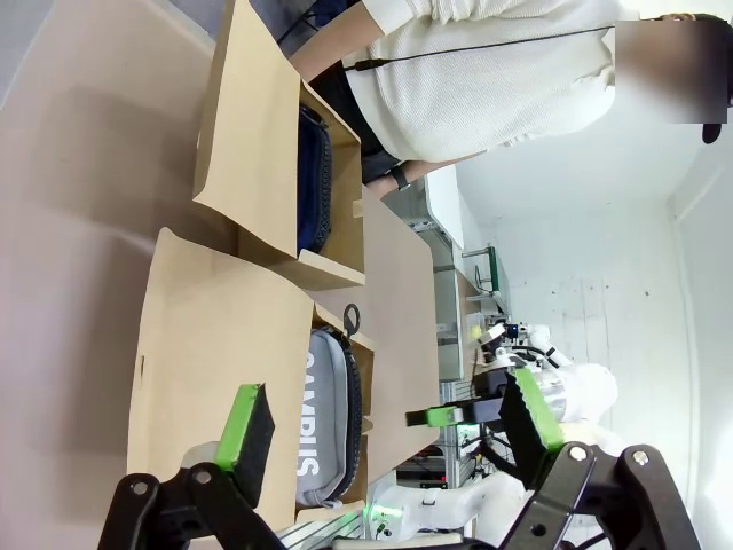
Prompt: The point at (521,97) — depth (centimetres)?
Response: 72.0 cm.

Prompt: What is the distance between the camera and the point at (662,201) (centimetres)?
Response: 308.0 cm.

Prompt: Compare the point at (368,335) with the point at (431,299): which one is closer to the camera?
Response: The point at (368,335).

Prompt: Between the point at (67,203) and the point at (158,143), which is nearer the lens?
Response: The point at (67,203).

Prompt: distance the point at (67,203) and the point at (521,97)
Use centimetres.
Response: 76.5 cm.

